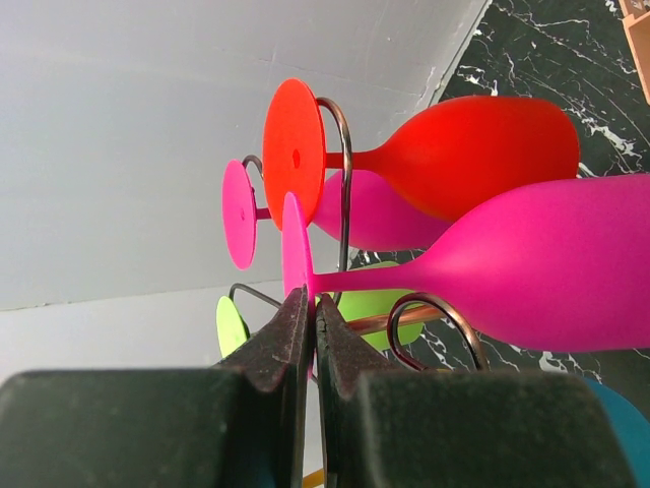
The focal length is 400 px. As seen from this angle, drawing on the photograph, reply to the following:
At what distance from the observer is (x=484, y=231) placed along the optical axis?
162mm

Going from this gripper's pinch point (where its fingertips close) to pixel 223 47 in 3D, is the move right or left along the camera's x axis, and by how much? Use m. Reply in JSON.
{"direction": "left", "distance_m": 0.105}

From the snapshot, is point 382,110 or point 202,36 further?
point 382,110

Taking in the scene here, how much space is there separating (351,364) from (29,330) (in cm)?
66.6

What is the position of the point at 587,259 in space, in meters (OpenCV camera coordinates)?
(0.101, 0.005, 0.148)

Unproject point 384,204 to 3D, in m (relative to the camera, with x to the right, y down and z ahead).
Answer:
(0.050, -0.031, 0.295)

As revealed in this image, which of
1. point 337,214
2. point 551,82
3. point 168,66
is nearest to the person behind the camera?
point 337,214

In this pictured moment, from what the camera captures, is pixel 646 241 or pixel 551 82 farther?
pixel 551 82

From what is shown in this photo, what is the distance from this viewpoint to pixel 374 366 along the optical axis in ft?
0.26

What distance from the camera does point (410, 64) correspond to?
0.54 metres

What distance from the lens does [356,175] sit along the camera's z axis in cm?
29.4

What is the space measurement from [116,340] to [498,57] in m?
0.66

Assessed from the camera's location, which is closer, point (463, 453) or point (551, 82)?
point (463, 453)

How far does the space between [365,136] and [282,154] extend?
42.7cm

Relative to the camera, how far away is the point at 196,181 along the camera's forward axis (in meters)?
0.57

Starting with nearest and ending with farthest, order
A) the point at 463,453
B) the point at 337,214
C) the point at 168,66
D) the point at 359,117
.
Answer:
the point at 463,453 < the point at 337,214 < the point at 168,66 < the point at 359,117

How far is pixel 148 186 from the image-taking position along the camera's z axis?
54.4 centimetres

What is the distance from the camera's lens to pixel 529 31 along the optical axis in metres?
0.43

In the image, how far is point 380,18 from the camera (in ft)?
1.58

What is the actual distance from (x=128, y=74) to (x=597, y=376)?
586 mm

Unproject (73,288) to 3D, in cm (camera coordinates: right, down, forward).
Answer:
(-38.0, 6.5, 61.5)

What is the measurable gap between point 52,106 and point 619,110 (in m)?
0.57

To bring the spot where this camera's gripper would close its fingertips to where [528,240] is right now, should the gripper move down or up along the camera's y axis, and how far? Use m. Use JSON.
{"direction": "up", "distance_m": 0.021}

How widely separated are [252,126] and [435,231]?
31.9cm

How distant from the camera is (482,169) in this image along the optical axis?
0.21 metres

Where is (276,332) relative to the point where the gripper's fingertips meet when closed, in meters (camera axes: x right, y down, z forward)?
(-0.008, 0.002, -0.052)

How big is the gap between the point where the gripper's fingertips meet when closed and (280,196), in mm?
81
